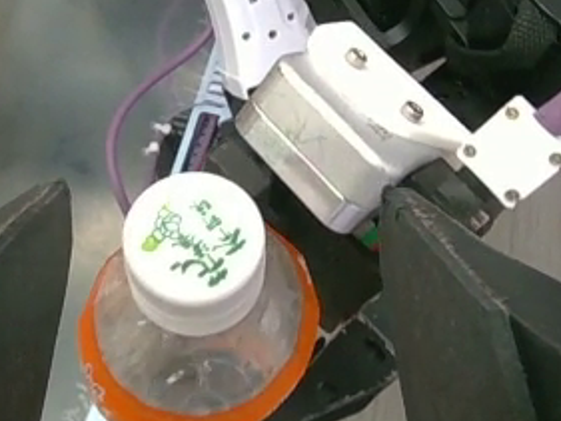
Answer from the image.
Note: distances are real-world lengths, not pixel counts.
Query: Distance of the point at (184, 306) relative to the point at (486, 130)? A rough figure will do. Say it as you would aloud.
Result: eight centimetres
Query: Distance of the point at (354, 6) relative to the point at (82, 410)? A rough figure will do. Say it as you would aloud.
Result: forty-one centimetres
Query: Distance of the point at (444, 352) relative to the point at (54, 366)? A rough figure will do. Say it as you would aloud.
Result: fifty-five centimetres
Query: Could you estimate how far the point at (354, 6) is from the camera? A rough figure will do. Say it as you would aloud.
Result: thirty-one centimetres
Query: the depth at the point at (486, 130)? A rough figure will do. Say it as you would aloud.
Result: eighteen centimetres
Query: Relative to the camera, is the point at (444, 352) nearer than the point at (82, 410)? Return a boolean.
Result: true
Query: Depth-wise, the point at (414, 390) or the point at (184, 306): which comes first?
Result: the point at (414, 390)
